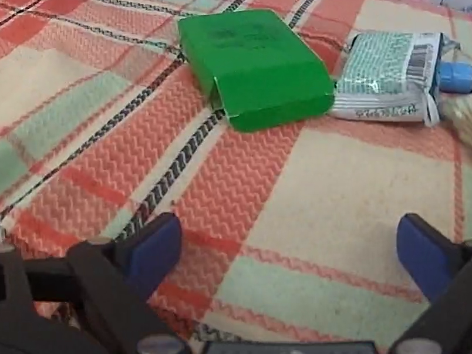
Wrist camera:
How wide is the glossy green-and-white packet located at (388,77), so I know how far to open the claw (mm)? About 48 mm.
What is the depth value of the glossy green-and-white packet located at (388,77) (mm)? Looks like 212 mm.
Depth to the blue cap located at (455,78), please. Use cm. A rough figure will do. It's roughly 25 cm from the lens.
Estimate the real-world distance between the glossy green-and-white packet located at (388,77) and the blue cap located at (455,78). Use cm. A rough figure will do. Close to 6 cm.
